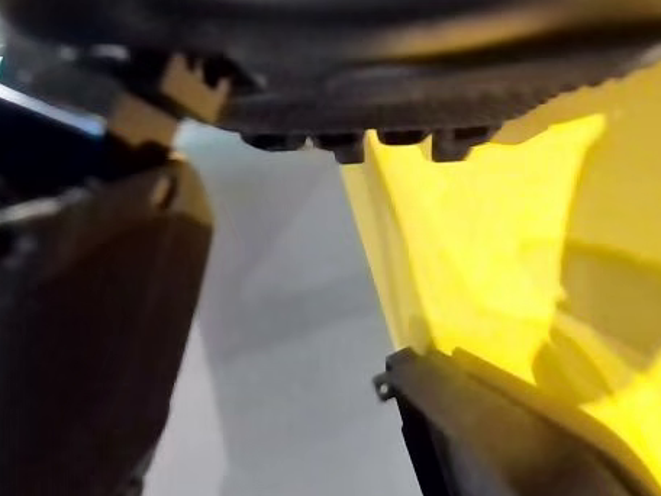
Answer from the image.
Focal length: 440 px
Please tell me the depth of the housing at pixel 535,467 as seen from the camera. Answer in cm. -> 11.2 cm
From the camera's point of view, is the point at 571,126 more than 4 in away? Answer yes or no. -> yes
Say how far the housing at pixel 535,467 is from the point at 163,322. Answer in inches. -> 3.9 in
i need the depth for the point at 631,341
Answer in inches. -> 5.0 in
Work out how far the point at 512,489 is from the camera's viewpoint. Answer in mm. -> 109 mm
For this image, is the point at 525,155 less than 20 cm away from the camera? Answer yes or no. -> yes
